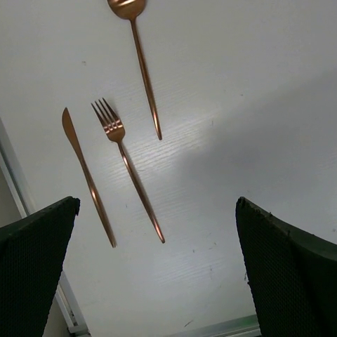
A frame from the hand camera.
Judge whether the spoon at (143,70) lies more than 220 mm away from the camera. yes
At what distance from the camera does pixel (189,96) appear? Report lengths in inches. 14.3 in
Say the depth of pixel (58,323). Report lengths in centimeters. 44.4 cm
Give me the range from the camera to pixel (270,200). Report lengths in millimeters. 362 mm
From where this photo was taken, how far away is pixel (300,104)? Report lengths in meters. 0.344 m
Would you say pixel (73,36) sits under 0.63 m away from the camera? yes
